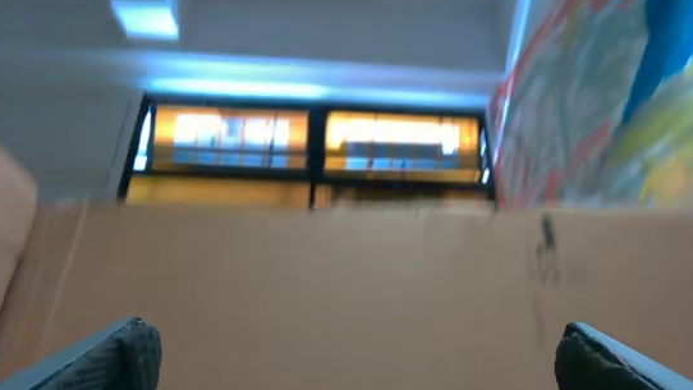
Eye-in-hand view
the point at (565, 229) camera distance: 0.79 m
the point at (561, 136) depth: 2.25 m
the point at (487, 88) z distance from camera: 3.08 m
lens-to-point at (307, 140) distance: 3.22 m
